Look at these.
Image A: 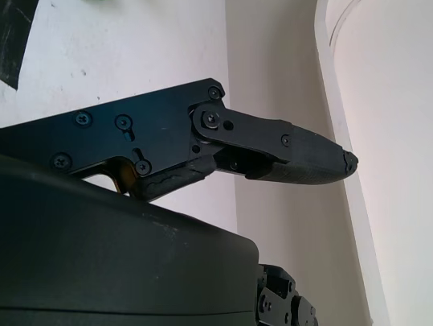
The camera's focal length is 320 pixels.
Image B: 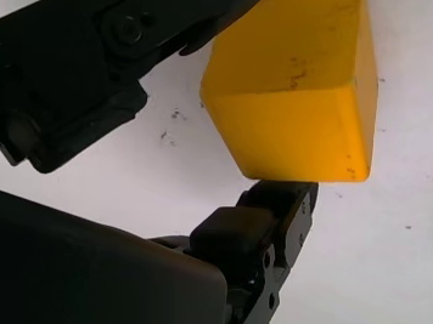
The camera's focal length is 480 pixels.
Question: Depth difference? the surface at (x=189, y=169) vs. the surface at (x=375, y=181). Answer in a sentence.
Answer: The range offset of the surface at (x=189, y=169) beyond the surface at (x=375, y=181) is 0.039 meters.

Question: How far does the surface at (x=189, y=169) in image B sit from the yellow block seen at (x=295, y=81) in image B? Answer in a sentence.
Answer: The direct distance between the yellow block seen at (x=295, y=81) in image B and the surface at (x=189, y=169) in image B works out to 0.159 meters.

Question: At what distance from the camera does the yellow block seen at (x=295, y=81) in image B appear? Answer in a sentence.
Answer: The range from the camera to the yellow block seen at (x=295, y=81) in image B is 0.135 meters.

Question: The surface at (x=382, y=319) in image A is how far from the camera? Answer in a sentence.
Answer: The surface at (x=382, y=319) in image A is at a depth of 0.550 meters.

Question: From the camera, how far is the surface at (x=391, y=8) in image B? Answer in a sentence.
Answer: The distance from the camera to the surface at (x=391, y=8) in image B is 0.157 meters.

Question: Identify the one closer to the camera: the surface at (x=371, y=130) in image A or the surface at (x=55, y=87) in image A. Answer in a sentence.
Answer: Looking at the surface at (x=371, y=130) in image A and the surface at (x=55, y=87) in image A, the camera sits closer to the surface at (x=55, y=87) in image A.

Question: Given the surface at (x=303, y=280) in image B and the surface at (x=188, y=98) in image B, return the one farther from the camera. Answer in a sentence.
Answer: Between the surface at (x=188, y=98) in image B and the surface at (x=303, y=280) in image B, the one that lies farther from the camera is the surface at (x=303, y=280) in image B.

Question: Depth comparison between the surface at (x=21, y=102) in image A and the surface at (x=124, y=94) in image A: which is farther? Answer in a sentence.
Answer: Comparing the surface at (x=21, y=102) in image A with the surface at (x=124, y=94) in image A, the object at greater depth is the surface at (x=124, y=94) in image A.

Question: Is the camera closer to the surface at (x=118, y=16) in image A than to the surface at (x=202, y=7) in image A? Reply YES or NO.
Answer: YES

